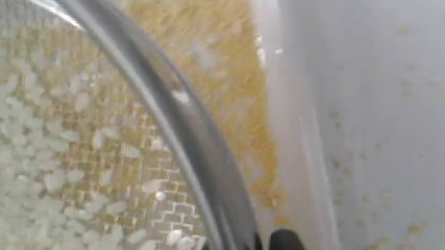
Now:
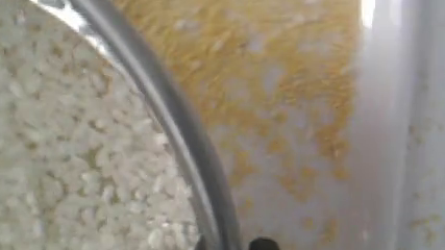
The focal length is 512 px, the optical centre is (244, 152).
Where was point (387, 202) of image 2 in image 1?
[335, 237]
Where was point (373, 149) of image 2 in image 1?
[308, 190]
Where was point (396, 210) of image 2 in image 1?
[346, 243]
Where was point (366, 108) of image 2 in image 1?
[291, 154]
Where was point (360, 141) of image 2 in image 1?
[293, 185]
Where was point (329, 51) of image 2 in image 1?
[246, 111]
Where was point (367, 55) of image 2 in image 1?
[280, 107]
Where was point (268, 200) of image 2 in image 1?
out of view
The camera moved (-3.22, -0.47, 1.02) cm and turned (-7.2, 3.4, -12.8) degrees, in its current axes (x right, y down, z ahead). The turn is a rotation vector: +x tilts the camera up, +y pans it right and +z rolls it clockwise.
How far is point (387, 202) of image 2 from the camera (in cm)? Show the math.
Same point in image 1: (335, 237)
Lens distortion: small
Corrected for the turn = (335, 237) rotated by (7.2, -3.4, 12.8) degrees = (290, 186)
Disparity in x = 290 − 387 = -97 px
Pixels from centre = 290 − 244 = 46 px
Depth = (focal length × move right − pixels from centre × move ahead) ÷ disparity = (512 × (-3.22) − 46 × 1.02) ÷ (-97) = (-1648.64 − 46.92) ÷ (-97) = -1695.56 ÷ (-97) = 17.5 cm
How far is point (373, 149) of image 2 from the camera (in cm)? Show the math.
Same point in image 1: (308, 190)
Lens distortion: small
Corrected for the turn = (308, 190) rotated by (7.2, -3.4, 12.8) degrees = (275, 136)
Disparity in x = 275 − 373 = -98 px
Pixels from centre = 275 − 244 = 31 px
Depth = (focal length × move right − pixels from centre × move ahead) ÷ disparity = (512 × (-3.22) − 31 × 1.02) ÷ (-98) = (-1648.64 − 31.62) ÷ (-98) = -1680.26 ÷ (-98) = 17.1 cm
